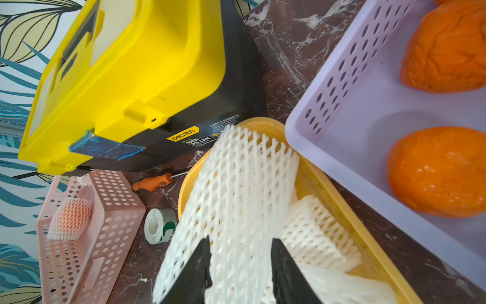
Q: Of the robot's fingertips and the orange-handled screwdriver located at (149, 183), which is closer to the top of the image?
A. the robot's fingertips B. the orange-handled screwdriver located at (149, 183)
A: B. the orange-handled screwdriver located at (149, 183)
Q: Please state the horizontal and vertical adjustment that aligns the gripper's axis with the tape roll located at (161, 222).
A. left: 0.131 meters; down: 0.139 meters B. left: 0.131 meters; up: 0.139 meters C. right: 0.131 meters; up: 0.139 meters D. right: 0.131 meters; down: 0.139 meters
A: A. left: 0.131 meters; down: 0.139 meters
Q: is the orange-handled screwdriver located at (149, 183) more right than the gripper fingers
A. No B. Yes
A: A. No
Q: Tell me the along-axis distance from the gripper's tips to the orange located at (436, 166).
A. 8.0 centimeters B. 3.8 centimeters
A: B. 3.8 centimeters
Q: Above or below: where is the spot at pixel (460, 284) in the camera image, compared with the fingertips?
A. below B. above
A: A. below
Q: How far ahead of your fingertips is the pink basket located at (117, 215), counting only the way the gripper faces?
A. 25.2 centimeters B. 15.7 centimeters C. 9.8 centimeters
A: B. 15.7 centimeters
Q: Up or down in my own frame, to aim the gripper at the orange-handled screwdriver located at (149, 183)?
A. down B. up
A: A. down
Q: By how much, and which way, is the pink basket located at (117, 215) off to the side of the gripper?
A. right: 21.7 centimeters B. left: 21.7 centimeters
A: B. left: 21.7 centimeters
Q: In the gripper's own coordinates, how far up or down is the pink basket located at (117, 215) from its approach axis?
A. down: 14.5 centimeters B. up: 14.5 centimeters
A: A. down: 14.5 centimeters
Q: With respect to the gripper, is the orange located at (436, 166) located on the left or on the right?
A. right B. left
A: A. right
